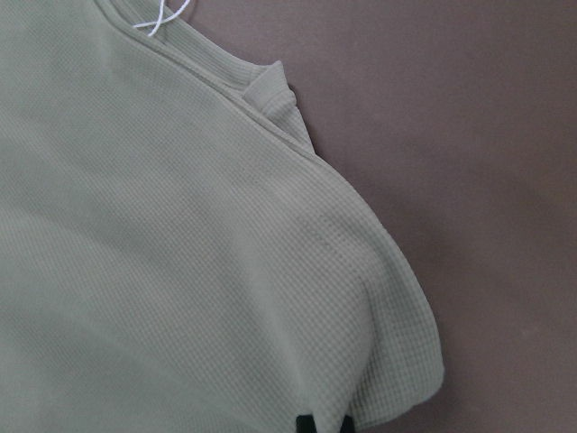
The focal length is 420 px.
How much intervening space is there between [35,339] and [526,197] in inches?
10.48

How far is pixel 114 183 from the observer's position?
23.1 cm

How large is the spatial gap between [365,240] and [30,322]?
0.191 meters

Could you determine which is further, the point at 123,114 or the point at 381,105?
the point at 123,114

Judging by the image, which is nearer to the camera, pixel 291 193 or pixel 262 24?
pixel 291 193

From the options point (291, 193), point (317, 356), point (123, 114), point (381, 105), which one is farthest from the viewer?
point (123, 114)

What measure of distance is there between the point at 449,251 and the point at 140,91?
189 mm

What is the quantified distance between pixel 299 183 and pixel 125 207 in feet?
0.324

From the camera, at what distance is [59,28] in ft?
0.843

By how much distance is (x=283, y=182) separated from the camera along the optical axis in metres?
0.196

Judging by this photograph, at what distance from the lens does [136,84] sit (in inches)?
9.40

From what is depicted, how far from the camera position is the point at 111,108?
0.243m

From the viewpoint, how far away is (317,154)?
22.0cm

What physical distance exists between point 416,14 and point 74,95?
200 mm

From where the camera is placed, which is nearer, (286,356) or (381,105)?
(286,356)

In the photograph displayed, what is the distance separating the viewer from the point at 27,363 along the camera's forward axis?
0.231 m

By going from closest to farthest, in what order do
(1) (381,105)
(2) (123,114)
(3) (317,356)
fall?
1. (3) (317,356)
2. (1) (381,105)
3. (2) (123,114)

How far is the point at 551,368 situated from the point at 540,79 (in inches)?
5.29

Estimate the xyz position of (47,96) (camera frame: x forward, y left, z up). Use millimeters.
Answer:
(256, 149, 73)

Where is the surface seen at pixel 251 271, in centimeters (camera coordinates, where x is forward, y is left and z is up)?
(18.9, 1.7, -2.6)

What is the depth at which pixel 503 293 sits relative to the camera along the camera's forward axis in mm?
197

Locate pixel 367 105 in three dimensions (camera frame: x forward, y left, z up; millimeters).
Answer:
(215, -40, 57)

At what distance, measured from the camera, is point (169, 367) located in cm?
20.2
